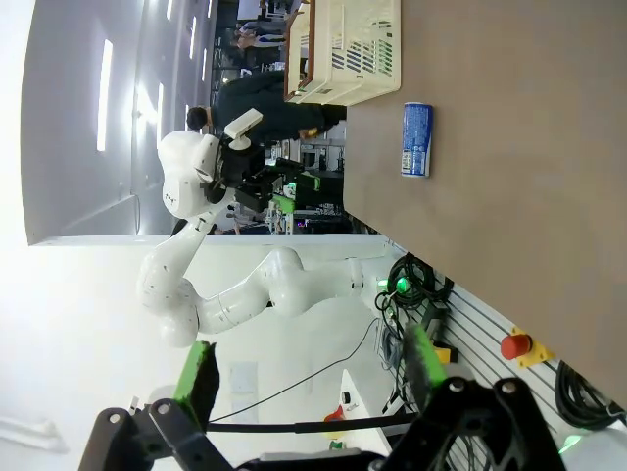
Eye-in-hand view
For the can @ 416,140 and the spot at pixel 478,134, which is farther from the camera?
the can @ 416,140

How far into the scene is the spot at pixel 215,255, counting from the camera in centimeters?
~187.3 centimetres

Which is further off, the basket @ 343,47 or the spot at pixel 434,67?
the basket @ 343,47

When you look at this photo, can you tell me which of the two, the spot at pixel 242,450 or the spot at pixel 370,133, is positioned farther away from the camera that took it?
the spot at pixel 242,450

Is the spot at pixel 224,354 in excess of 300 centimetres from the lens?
no

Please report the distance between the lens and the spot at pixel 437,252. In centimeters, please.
~60.6 centimetres

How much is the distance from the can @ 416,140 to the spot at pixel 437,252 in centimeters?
~20.2 centimetres

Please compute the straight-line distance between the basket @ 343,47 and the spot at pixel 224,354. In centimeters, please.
~178.5 centimetres

